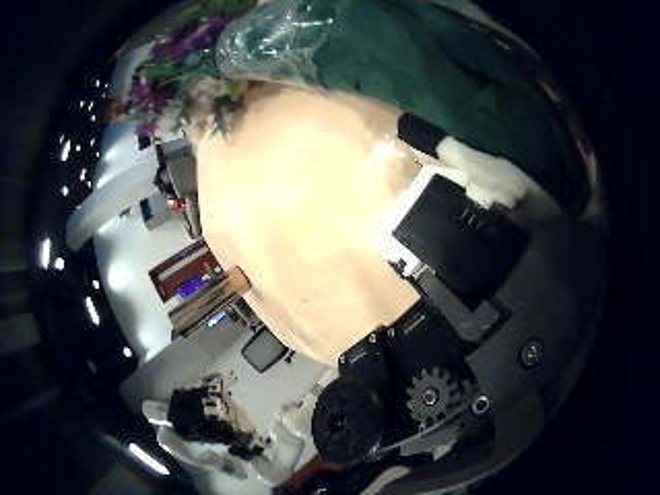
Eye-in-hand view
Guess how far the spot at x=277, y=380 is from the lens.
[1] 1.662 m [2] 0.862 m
1
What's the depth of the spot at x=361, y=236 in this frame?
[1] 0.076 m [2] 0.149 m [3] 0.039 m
2
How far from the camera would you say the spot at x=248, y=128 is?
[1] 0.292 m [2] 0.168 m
2
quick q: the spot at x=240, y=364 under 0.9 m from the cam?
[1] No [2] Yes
1
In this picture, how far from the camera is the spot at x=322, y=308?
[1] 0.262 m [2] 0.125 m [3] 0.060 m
1
